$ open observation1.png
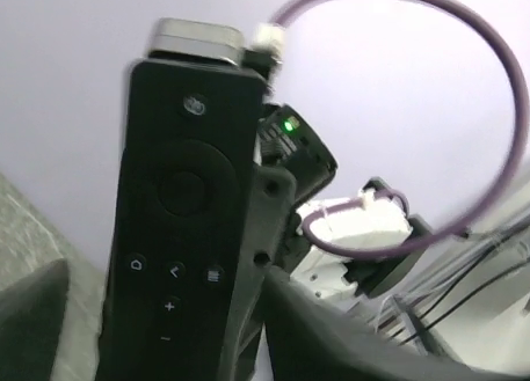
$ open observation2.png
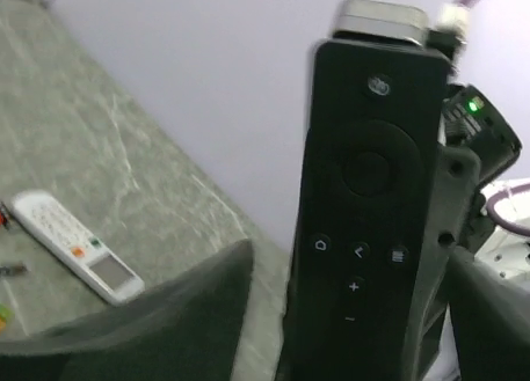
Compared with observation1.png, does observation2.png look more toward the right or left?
left
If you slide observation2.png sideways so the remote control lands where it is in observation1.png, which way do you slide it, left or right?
left
